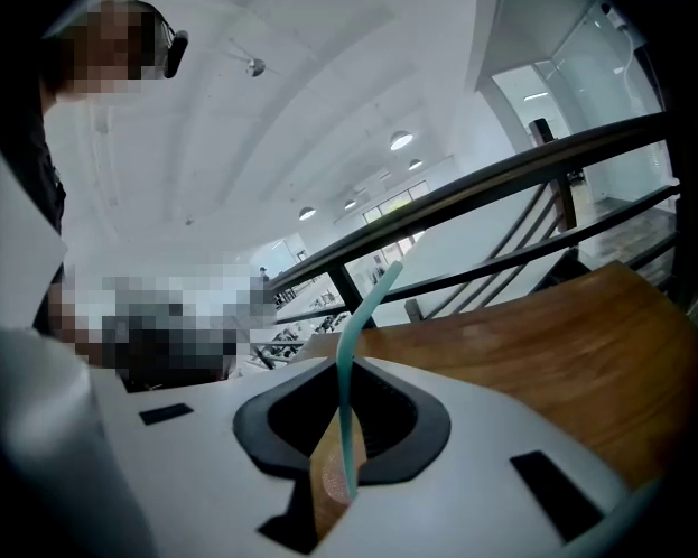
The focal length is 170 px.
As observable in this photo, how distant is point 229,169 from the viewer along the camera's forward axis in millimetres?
2880

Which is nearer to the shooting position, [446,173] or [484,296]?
[484,296]

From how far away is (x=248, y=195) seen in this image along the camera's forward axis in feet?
13.78

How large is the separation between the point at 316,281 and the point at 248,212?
3905 millimetres

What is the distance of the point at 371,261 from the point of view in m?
9.07

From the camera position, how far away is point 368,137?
13.064 feet

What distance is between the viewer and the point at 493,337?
10.65 inches

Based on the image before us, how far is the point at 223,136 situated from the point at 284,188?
281.4 cm

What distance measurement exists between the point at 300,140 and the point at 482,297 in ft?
15.47

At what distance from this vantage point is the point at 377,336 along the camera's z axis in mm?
503

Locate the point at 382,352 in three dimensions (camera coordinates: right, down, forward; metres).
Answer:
(0.089, 0.194, 0.425)

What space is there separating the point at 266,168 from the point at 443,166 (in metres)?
6.32

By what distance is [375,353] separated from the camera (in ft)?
1.43

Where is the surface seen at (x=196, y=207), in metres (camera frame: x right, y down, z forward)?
(-3.912, -1.824, 3.229)

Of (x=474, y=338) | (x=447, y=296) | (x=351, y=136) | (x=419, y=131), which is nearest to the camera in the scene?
(x=474, y=338)

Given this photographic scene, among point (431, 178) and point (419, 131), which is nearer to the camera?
point (419, 131)

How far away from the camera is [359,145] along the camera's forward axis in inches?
166.22
